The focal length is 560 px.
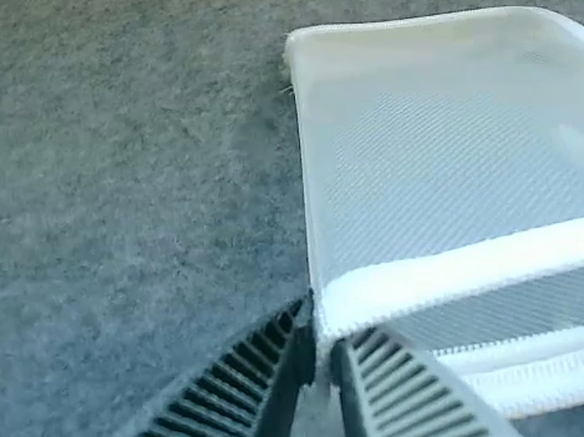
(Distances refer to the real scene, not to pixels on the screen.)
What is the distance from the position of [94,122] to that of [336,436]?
21.0 centimetres

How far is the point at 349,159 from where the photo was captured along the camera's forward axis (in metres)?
0.21

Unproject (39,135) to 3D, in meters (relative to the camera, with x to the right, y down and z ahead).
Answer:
(-0.134, -0.044, 0.312)

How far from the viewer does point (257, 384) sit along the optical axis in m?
0.10

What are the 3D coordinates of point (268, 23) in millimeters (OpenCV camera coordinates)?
(-13, -113, 328)

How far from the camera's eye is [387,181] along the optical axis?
0.20 m

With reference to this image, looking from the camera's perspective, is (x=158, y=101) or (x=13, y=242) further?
(x=158, y=101)

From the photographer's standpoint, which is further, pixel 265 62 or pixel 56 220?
pixel 265 62

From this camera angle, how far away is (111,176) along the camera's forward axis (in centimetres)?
28.3

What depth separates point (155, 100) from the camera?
0.31 m

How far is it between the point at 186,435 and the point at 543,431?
13.6 cm

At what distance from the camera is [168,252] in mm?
250

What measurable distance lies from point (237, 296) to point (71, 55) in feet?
0.68

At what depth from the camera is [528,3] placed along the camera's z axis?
294mm

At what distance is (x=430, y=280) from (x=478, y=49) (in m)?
0.16

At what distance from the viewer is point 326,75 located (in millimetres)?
247

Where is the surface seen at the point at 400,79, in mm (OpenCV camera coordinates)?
(45, -58, 232)

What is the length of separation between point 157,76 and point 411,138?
16.9 cm

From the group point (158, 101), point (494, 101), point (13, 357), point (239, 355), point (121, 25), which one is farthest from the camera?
point (121, 25)

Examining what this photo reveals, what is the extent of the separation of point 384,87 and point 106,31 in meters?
0.20

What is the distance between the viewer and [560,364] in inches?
4.25

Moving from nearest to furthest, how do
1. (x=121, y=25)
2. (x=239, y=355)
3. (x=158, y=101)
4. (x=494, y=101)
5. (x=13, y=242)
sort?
(x=239, y=355) → (x=494, y=101) → (x=13, y=242) → (x=158, y=101) → (x=121, y=25)

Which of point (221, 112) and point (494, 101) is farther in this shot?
point (221, 112)
